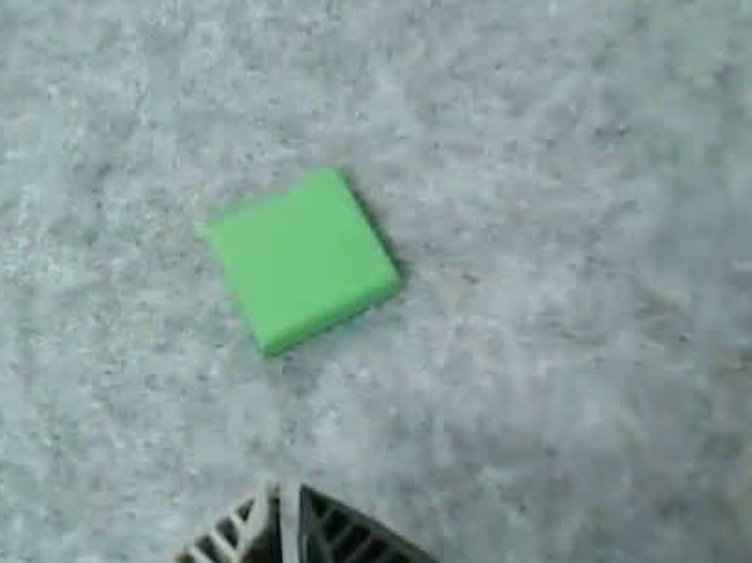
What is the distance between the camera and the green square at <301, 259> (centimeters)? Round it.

about 19 cm

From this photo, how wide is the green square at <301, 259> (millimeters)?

about 37 mm

